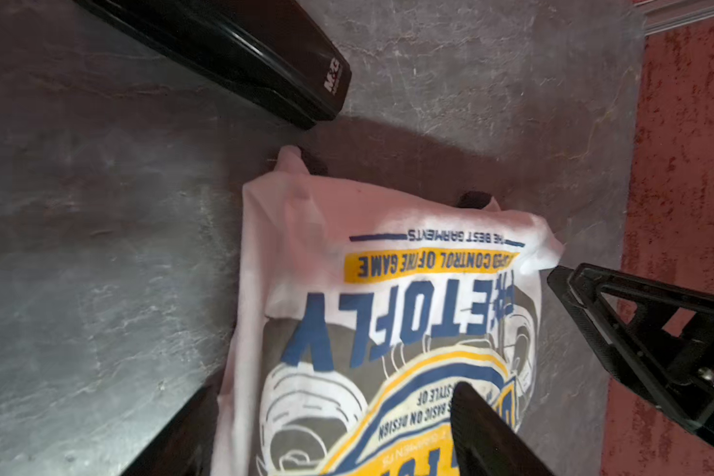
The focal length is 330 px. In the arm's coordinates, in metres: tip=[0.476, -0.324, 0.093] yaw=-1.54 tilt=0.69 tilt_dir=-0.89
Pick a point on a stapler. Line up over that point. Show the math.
Stapler: pixel (214, 23)
Where the gripper would land: (274, 350)
Gap right in the picture ≈ -0.020 m
Gap up in the picture ≈ 0.109 m
Picture right, in the arm's axes = (cos(yaw), sin(yaw)) = (cos(-1.54), sin(-1.54)) = (0.031, -1.000)
Picture up, in the arm's axes = (-sin(yaw), cos(yaw)) = (1.000, 0.031)
Move = gap right * picture right + gap up * picture up = -0.020 * (0.031, -1.000) + 0.109 * (1.000, 0.031) = (0.108, 0.023) m
New position = tip + move = (0.476, -0.324) + (0.108, 0.023) = (0.584, -0.301) m
Distance to move = sqrt(0.108^2 + 0.023^2) = 0.110 m
Already lined up (within 0.02 m)? 0.110 >= 0.02, so no
